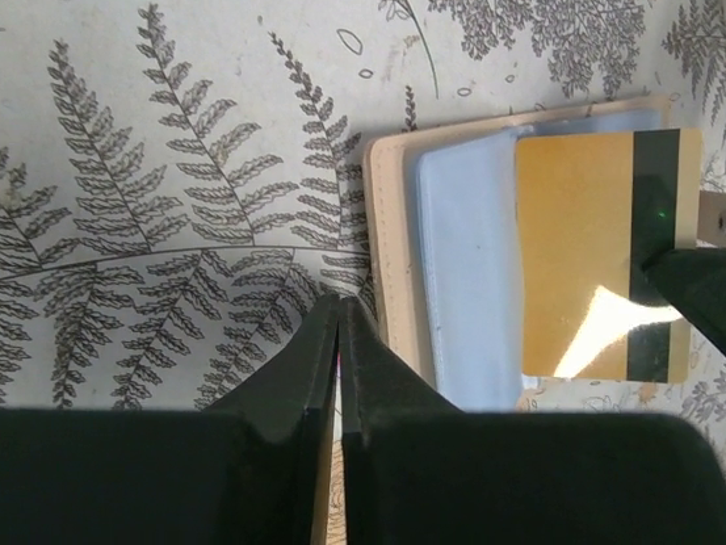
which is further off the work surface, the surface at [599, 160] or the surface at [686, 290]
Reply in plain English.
It's the surface at [686, 290].
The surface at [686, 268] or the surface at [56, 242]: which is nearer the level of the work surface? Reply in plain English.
The surface at [56, 242] is lower.
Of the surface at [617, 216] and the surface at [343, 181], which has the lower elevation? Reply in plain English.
The surface at [343, 181] is lower.
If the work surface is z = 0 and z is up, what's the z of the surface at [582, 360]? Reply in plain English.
It's 0.022 meters up.
